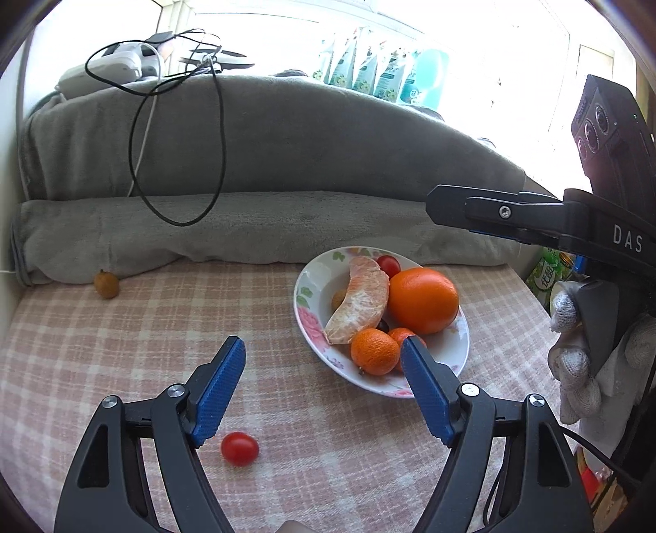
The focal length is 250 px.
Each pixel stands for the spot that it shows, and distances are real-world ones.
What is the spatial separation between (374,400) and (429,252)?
236 millimetres

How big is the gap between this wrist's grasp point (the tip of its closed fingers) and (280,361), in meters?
0.09

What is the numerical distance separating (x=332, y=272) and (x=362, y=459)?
0.18 meters

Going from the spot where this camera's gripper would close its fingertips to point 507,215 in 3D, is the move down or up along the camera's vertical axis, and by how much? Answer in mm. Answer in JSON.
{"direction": "up", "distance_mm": 57}

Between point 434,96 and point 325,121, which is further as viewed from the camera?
point 434,96

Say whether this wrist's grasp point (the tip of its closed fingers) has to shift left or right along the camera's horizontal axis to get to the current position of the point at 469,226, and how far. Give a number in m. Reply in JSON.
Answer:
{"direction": "right", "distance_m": 0.064}

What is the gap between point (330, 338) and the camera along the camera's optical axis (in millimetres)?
194

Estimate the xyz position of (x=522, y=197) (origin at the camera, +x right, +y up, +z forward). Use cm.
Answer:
(8.0, 3.0, 7.4)

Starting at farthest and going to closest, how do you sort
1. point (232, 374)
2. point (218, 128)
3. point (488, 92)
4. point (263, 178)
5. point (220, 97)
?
1. point (488, 92)
2. point (263, 178)
3. point (218, 128)
4. point (220, 97)
5. point (232, 374)

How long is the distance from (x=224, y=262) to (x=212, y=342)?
10.5cm

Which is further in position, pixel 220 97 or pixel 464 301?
pixel 464 301

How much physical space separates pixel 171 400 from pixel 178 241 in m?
0.20

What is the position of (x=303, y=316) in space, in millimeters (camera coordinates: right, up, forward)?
(-16, -36, 201)

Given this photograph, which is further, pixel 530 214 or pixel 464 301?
pixel 464 301

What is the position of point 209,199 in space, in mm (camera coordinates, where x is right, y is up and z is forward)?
(-118, 76, 235)

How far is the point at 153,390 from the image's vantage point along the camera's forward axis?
0.15 metres

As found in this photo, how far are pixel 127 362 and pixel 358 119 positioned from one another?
330 millimetres

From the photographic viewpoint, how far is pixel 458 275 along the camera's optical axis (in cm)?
35.5

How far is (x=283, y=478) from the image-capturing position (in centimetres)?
12.7

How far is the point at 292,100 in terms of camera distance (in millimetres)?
209

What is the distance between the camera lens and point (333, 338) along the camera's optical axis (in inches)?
7.63

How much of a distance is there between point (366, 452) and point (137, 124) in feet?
1.18

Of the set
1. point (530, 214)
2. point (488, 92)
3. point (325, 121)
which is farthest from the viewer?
point (488, 92)

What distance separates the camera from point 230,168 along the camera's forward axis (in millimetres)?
241

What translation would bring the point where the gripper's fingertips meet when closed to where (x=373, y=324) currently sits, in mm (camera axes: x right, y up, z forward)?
(41, -7, 67)

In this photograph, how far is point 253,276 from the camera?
0.874 ft

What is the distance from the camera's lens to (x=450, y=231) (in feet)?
1.13
